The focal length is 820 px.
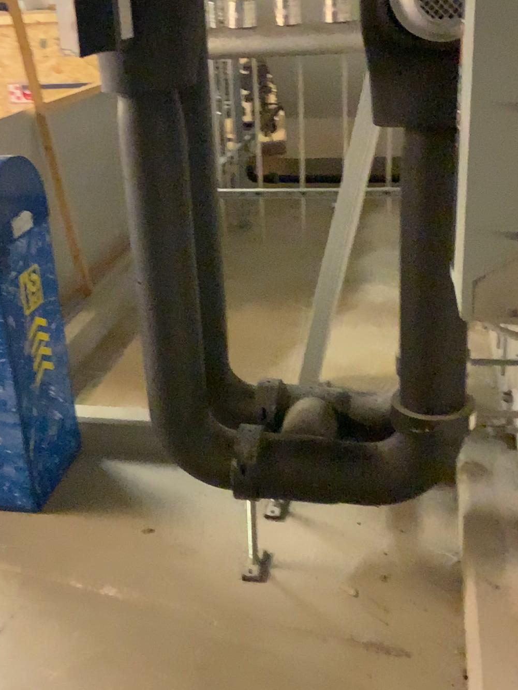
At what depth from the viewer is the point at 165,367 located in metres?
1.99

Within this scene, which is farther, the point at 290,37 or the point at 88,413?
the point at 290,37

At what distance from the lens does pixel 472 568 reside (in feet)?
6.91

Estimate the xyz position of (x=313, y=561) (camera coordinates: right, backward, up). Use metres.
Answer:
(0.15, -2.33, -0.59)

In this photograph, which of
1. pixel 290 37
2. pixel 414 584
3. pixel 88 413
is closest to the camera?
pixel 414 584

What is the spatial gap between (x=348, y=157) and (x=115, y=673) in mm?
1691

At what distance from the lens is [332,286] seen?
121 inches

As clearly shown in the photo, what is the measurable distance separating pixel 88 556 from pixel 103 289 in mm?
1897

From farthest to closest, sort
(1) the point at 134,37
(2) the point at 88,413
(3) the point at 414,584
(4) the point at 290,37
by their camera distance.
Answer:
(4) the point at 290,37
(2) the point at 88,413
(3) the point at 414,584
(1) the point at 134,37

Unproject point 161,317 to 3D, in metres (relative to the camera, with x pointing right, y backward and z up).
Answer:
(-0.23, -1.94, 0.07)

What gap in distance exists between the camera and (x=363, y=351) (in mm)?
3571

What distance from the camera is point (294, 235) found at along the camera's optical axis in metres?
4.78

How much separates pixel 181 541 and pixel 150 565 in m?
0.12

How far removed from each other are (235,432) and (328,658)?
1.94 feet

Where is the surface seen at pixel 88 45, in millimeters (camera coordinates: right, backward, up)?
(-334, -1563, 586)

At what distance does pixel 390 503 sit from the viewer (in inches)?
85.9

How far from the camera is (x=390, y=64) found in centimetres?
164

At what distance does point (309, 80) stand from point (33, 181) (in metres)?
1.79

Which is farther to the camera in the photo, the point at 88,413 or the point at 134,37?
the point at 88,413

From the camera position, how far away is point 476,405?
2.71 meters

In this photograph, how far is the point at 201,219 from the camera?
2.05 meters

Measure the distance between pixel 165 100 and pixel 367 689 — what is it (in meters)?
1.40
